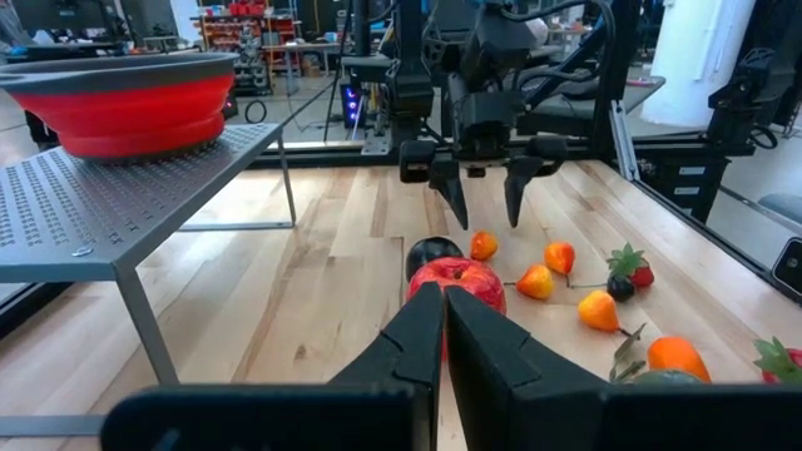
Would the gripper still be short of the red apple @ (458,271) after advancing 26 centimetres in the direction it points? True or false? false
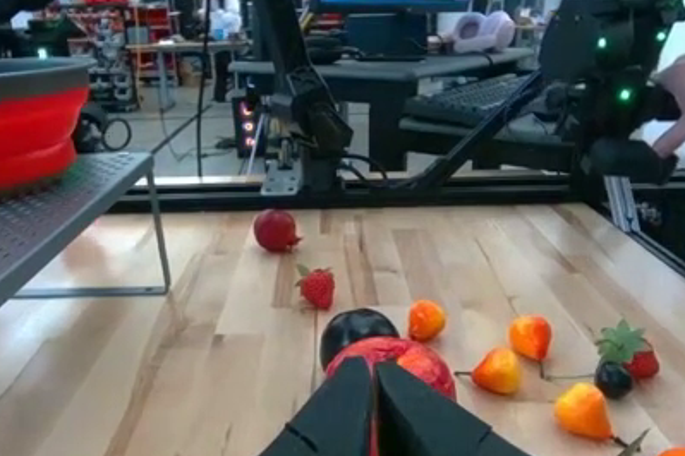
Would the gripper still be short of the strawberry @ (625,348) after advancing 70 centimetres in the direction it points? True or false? false
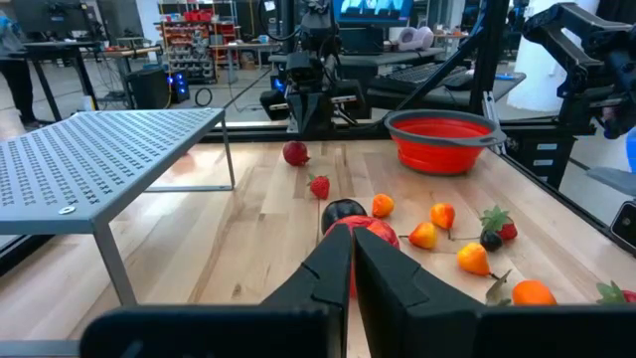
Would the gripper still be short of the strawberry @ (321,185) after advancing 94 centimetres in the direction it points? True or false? false
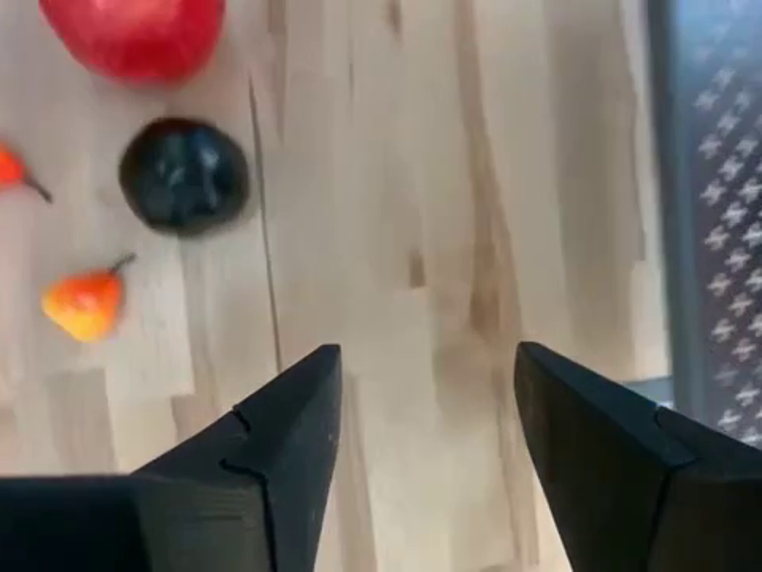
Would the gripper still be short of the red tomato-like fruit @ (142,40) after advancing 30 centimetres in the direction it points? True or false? false
